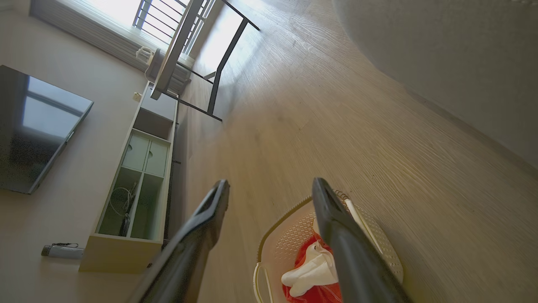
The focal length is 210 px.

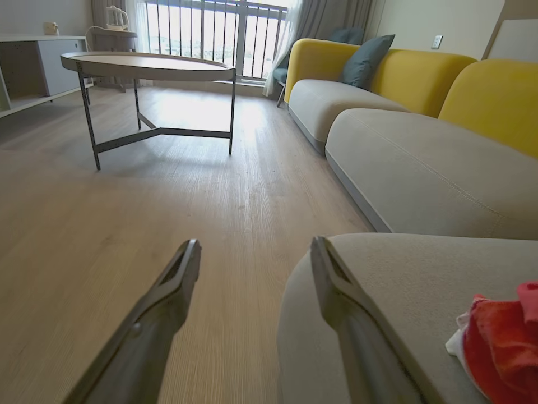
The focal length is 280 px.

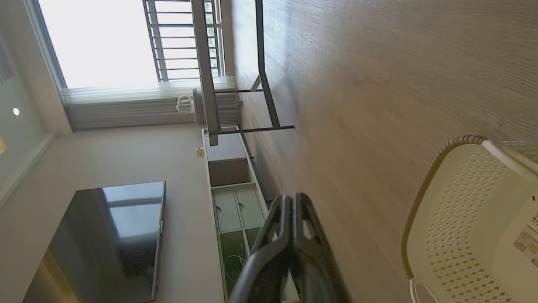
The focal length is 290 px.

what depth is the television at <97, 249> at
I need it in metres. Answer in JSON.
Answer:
{"estimate_m": 1.91}
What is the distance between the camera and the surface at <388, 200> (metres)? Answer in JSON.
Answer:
{"estimate_m": 0.78}
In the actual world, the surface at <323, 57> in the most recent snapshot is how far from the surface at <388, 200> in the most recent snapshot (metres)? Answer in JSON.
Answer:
{"estimate_m": 0.61}
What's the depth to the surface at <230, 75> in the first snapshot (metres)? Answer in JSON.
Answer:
{"estimate_m": 1.67}
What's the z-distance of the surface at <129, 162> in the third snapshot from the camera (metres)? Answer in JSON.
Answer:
{"estimate_m": 2.91}
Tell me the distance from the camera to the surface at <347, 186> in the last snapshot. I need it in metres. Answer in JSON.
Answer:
{"estimate_m": 1.03}
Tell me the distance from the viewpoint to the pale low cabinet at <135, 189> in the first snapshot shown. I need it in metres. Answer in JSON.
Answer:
{"estimate_m": 1.47}
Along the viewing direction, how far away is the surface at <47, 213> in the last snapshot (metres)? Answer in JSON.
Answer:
{"estimate_m": 2.32}
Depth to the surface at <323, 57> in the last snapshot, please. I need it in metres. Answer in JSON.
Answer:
{"estimate_m": 1.11}
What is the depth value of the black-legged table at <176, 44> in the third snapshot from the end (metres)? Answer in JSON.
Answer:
{"estimate_m": 1.12}
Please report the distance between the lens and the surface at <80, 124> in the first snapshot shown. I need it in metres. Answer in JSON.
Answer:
{"estimate_m": 1.83}
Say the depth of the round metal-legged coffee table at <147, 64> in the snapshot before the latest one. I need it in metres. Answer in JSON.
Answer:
{"estimate_m": 1.10}
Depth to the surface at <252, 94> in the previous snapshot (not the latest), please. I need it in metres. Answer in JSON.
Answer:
{"estimate_m": 3.22}
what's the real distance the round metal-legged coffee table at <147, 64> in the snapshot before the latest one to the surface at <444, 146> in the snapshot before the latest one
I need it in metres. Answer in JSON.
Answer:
{"estimate_m": 1.13}
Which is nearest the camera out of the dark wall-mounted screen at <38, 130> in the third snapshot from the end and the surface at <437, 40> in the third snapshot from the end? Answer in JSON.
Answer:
{"estimate": "surface at <437, 40> in the third snapshot from the end"}
